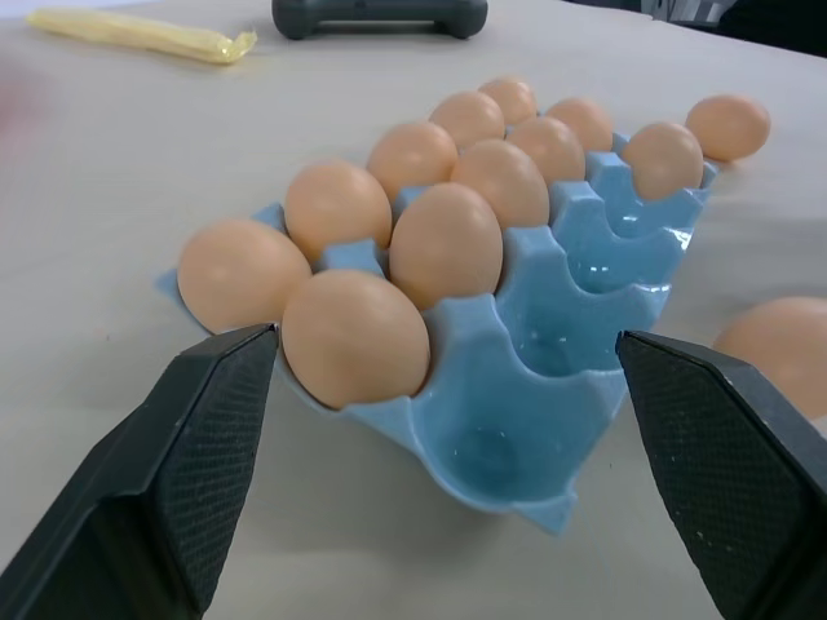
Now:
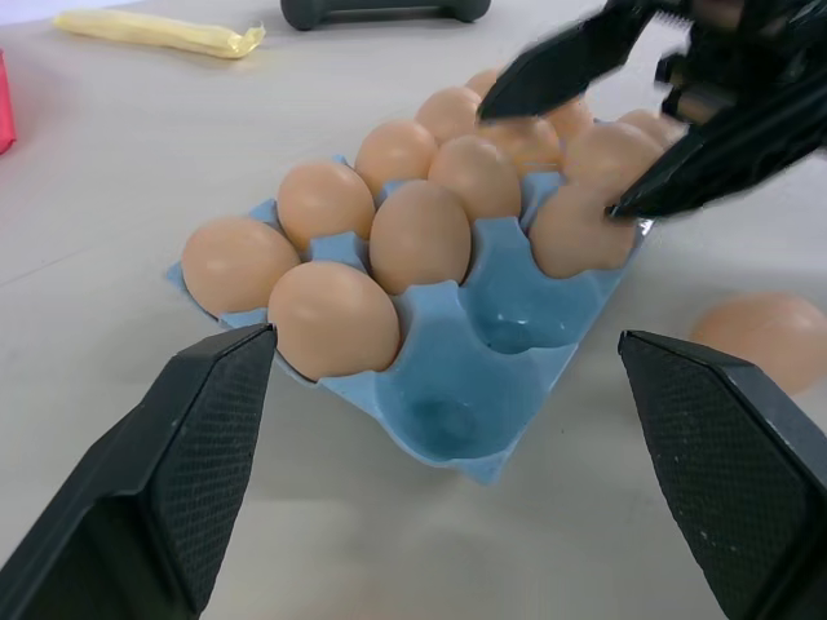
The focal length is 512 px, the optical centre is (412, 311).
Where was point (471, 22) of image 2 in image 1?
[465, 39]
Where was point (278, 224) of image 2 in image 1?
[285, 230]
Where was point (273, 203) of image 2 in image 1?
[278, 208]
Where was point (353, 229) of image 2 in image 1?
[371, 236]
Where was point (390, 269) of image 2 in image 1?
[415, 281]
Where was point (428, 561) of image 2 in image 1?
out of view
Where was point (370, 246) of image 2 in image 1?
[390, 256]
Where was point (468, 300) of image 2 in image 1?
[505, 315]
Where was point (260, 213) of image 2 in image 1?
[265, 218]
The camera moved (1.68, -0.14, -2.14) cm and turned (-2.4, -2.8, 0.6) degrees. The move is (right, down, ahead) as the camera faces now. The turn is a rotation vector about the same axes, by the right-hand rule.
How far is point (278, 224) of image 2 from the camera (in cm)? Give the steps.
Same point in image 1: (285, 230)
Lens distortion: small
With the camera's turn undone = (285, 230) rotated by (2.4, 2.8, -0.6) degrees = (309, 210)
Disparity in x = 309 - 278 = 31 px
Pixels from centre = 309 - 412 = -103 px
Depth = (focal length · move right - pixels from centre · move ahead) / disparity = (512 · 1.68 - (-103) · (-2.14)) / 31 = (860.16 - 220.42) / 31 = 639.74 / 31 = 20.6 cm
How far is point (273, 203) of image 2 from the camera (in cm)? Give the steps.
Same point in image 1: (278, 208)
Lens distortion: small
With the camera's turn undone = (278, 208) rotated by (2.4, 2.8, -0.6) degrees = (302, 188)
Disparity in x = 302 - 273 = 29 px
Pixels from centre = 302 - 412 = -110 px
Depth = (focal length · move right - pixels from centre · move ahead) / disparity = (512 · 1.68 - (-110) · (-2.14)) / 29 = (860.16 - 235.4) / 29 = 624.76 / 29 = 21.5 cm
